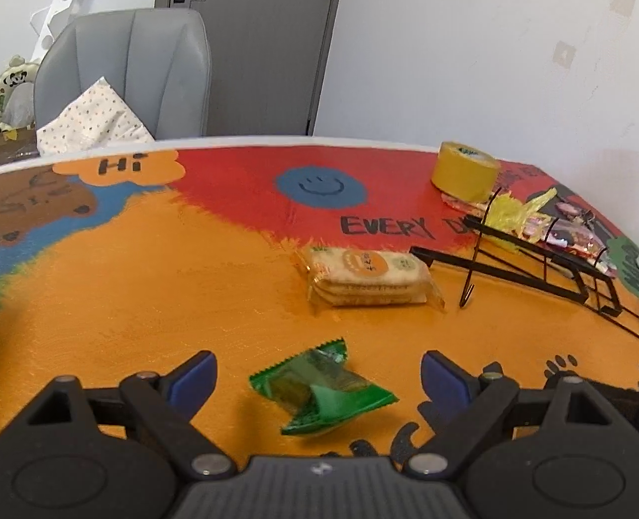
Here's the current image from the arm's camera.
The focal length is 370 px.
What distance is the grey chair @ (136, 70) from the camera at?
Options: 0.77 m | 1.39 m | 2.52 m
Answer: 0.77 m
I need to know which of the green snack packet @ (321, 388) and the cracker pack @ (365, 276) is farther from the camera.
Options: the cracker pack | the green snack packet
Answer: the cracker pack
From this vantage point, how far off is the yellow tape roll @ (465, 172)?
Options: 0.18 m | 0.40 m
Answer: 0.40 m
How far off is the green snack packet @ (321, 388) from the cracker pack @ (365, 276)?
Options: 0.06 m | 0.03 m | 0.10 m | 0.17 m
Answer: 0.10 m
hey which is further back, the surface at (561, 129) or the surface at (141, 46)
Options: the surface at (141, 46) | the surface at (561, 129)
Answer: the surface at (141, 46)
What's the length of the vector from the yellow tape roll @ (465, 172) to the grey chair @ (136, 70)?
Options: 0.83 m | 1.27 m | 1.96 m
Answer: 0.83 m
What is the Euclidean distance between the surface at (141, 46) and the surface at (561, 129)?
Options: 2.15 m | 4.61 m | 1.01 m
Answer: 1.01 m
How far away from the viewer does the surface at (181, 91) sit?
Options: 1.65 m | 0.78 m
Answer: 0.78 m
